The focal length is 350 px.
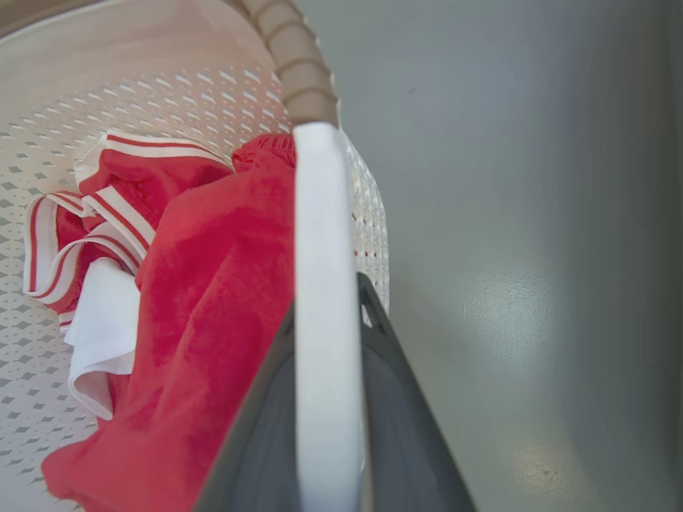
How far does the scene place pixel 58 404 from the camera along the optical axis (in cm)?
22.5

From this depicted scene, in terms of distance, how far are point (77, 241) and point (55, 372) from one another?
0.104 m

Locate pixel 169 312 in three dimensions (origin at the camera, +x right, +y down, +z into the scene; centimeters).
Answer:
(-7.3, 2.4, 14.3)

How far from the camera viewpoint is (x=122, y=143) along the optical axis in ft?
0.631

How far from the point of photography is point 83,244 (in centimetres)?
22.2

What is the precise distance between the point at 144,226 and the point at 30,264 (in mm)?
113

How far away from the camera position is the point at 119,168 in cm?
19.2

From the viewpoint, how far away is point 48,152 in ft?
0.690

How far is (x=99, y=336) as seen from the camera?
0.631 feet

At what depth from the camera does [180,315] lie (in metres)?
0.143

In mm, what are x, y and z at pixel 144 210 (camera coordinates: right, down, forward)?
(-114, -27, 195)

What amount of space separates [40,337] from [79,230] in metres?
0.088

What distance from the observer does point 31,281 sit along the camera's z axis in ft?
0.739

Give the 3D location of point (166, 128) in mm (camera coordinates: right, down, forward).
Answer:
(-104, -76, 199)

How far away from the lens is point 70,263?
0.736 ft
